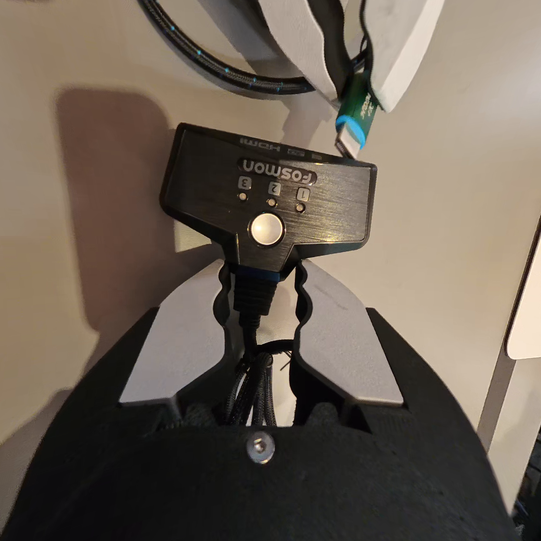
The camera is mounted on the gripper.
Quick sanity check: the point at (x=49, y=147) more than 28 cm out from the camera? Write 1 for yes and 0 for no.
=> 0
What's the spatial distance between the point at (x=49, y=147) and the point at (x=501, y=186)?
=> About 35.7 cm.
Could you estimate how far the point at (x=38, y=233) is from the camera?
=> Looks like 11.5 cm.
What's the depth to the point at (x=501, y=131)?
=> Looks like 23.4 cm.
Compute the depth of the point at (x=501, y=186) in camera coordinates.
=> Estimated at 24.9 cm.
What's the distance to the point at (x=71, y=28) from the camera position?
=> Approximately 10.9 cm.
